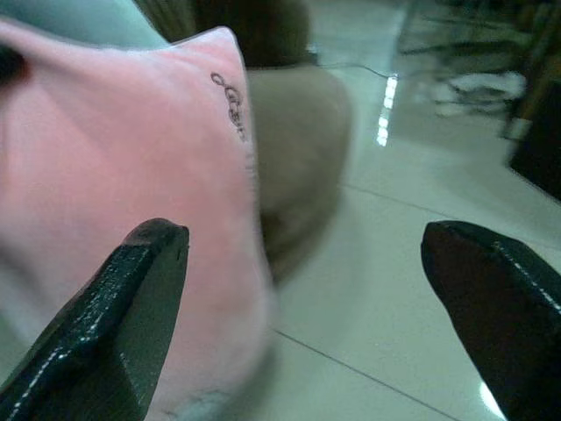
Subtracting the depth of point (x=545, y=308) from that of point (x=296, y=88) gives 811 millimeters.
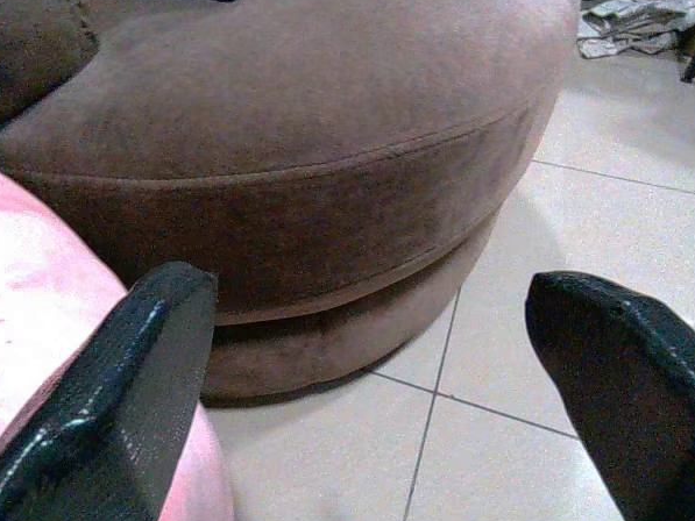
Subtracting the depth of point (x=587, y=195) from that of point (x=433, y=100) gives -524 millimeters.
